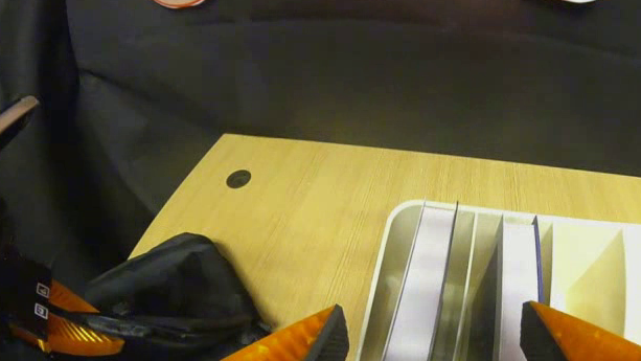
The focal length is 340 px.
### Let me know the depth of the point at [136, 208]. Use a full sentence.
Measured from the camera, the point at [136, 208] is 102 cm away.

### Let me know the depth of the point at [388, 20]. Use a full sentence.
Measured from the camera, the point at [388, 20] is 40 cm away.

### Let me know the depth of the point at [578, 81]. Use a full sentence.
Measured from the camera, the point at [578, 81] is 34 cm away.

### Let me know the depth of the point at [172, 302]. Use a full sentence.
Measured from the camera, the point at [172, 302] is 44 cm away.

### Let me know the depth of the point at [393, 232]. Use a full sentence.
Measured from the camera, the point at [393, 232] is 33 cm away.

### Let me know the depth of the point at [534, 274]. Use a full sentence.
Measured from the camera, the point at [534, 274] is 19 cm away.

### The point at [425, 27] is how far from the camera? Use a full sentence.
The point at [425, 27] lies at roughly 39 cm from the camera.

